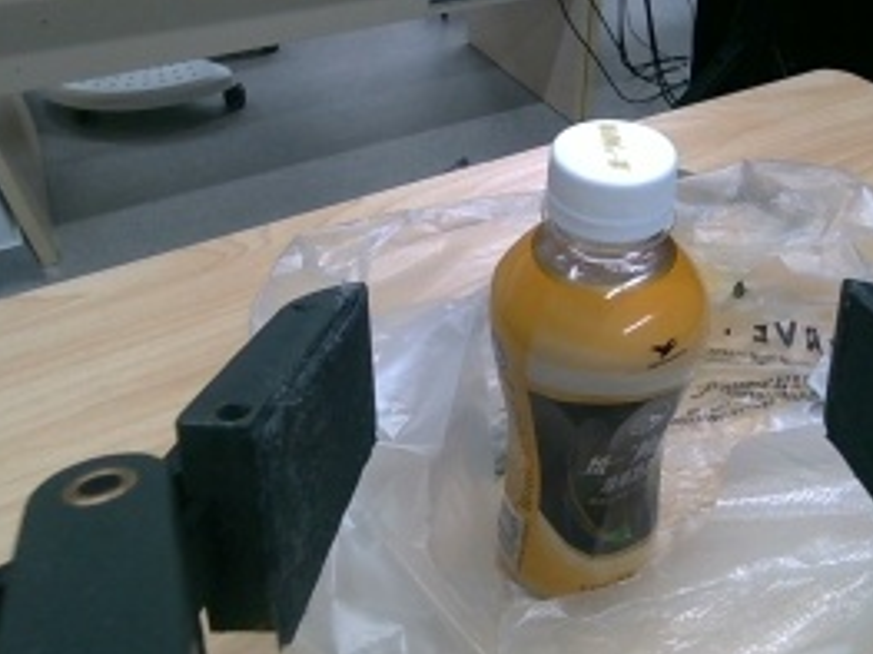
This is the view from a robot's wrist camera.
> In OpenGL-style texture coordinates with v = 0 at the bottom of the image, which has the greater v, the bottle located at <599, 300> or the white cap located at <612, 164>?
the white cap
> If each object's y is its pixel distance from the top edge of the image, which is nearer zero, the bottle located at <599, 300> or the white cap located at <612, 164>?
the white cap
